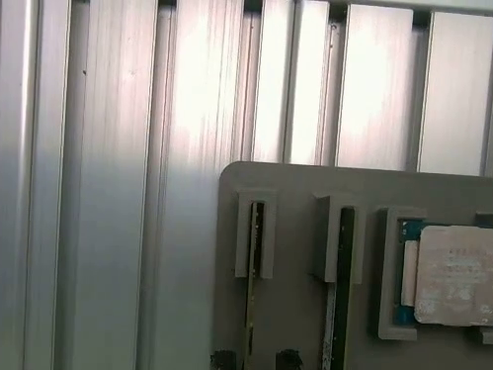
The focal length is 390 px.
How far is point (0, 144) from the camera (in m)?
0.183
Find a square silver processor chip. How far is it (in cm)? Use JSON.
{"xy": [463, 263], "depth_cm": 16.6}
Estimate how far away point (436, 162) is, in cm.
18.5
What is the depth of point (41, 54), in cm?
18.1
